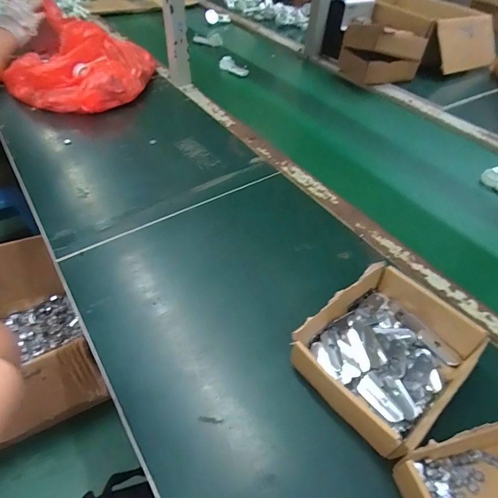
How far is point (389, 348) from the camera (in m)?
0.377
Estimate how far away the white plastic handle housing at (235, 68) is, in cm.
100.4
